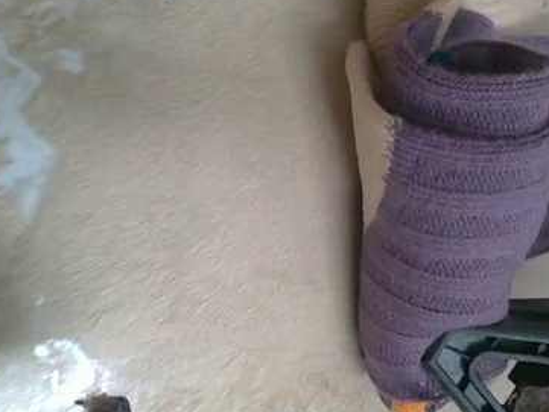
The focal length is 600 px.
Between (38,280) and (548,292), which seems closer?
(38,280)

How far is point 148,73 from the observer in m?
0.12

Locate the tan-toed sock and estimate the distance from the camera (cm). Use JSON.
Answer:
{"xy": [458, 222], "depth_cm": 13.9}

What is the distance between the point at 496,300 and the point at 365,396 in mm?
59

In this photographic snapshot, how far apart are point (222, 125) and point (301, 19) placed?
33 mm

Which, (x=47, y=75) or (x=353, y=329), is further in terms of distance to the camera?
(x=353, y=329)

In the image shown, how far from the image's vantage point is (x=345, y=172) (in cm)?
16.1

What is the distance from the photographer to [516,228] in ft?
0.47

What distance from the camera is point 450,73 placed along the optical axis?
126 millimetres

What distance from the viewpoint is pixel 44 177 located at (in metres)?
0.11

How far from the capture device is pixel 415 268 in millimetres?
149

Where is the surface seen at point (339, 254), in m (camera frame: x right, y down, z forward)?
(0.019, 0.014, 0.167)

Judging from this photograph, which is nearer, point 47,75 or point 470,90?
point 47,75

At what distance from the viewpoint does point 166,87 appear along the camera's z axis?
0.12m

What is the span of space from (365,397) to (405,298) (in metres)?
0.05

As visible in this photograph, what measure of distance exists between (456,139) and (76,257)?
8.3cm

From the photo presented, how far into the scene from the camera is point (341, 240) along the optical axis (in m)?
0.17

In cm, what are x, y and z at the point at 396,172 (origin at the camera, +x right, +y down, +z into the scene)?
(2.9, -0.8, 14.0)
